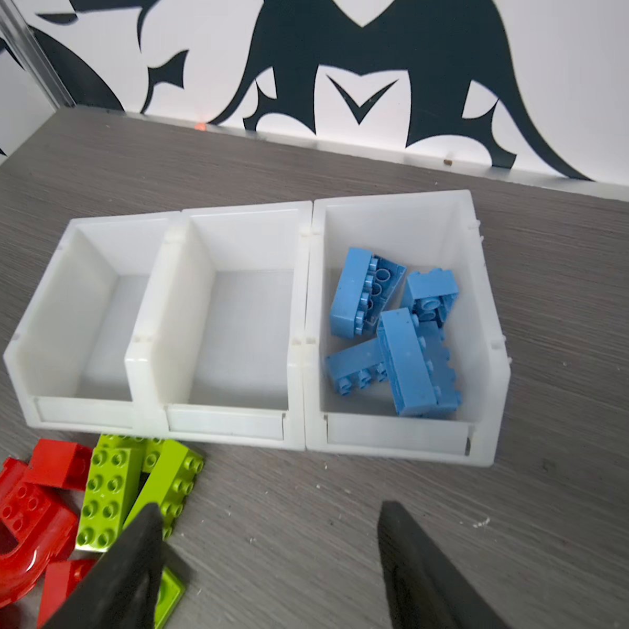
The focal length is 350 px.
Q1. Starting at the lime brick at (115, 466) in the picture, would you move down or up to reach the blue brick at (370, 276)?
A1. up

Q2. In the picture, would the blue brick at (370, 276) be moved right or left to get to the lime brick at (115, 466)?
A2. left

